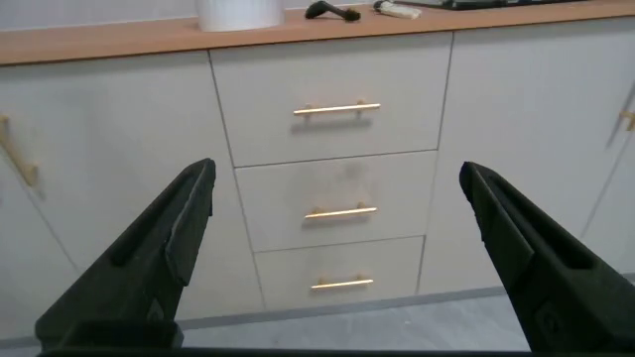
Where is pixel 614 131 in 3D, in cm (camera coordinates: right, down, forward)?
(64.2, -10.0, 69.7)

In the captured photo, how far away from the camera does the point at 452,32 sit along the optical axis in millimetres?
556

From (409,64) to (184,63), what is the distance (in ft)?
1.27

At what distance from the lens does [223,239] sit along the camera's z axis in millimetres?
743

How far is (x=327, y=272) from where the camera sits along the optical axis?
2.739 feet

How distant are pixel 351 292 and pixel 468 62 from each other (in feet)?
2.08

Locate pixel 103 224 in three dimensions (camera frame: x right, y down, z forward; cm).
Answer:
(-45.7, 10.1, 68.9)

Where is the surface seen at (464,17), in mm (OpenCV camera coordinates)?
(252, -274, 552)

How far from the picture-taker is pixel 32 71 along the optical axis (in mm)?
517

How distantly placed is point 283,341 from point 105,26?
968 mm

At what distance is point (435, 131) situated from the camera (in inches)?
25.68

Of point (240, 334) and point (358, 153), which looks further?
point (240, 334)

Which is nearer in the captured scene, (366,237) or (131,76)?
(131,76)

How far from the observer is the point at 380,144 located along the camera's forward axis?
25.70 inches

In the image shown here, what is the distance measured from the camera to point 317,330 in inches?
36.25

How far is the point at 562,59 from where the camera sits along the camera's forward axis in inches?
23.60

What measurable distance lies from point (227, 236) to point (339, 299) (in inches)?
14.95

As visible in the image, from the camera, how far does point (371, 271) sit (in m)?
0.85

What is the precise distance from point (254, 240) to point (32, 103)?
48.0cm

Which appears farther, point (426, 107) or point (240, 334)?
point (240, 334)

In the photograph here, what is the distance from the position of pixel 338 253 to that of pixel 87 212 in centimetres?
55.9
